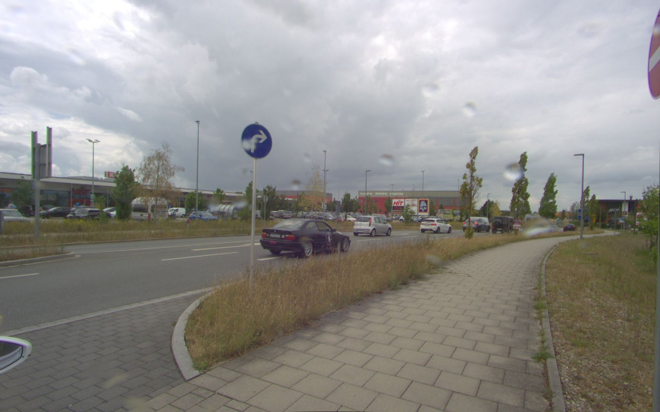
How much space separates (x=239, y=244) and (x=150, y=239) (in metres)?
5.18

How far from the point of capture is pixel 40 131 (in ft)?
49.7

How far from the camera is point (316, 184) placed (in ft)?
132

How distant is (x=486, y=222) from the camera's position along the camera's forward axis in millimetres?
50532

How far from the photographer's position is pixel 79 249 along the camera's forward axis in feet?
41.2

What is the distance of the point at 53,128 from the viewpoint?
46.9 feet

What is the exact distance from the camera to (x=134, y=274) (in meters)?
8.04

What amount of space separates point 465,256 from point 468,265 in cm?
251

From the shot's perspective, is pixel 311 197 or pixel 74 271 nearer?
pixel 74 271

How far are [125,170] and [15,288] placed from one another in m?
26.0

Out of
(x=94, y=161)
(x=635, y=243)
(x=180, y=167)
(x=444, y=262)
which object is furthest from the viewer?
(x=94, y=161)

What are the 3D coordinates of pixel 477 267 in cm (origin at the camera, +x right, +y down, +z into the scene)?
(446, 162, 1024)

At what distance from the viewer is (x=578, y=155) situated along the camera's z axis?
2922 cm

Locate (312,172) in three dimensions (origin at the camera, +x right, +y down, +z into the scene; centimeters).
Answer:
(-217, -450, 4006)

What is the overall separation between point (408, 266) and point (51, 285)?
25.0 ft

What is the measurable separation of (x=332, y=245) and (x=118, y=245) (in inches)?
369

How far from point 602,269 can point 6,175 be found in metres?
71.3

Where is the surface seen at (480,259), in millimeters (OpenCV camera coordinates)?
(5635, 1691, 12719)

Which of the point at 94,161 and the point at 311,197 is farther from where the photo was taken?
the point at 94,161

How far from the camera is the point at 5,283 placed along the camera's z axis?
672cm

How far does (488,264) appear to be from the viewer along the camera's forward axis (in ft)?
36.3

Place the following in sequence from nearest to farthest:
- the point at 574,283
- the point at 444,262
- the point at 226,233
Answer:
the point at 574,283 → the point at 444,262 → the point at 226,233

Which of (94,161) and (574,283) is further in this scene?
(94,161)
